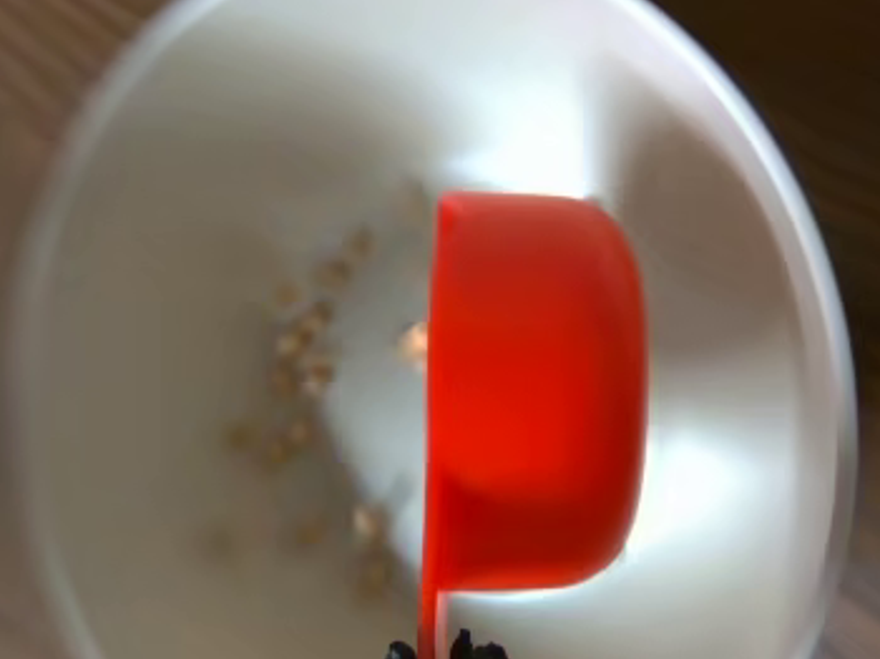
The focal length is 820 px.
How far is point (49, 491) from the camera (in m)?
0.184
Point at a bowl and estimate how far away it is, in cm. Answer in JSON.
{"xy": [308, 101], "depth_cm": 17.3}
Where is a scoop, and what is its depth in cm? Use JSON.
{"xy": [536, 310], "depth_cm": 9.6}
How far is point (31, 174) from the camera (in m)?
0.332
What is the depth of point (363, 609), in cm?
21.3
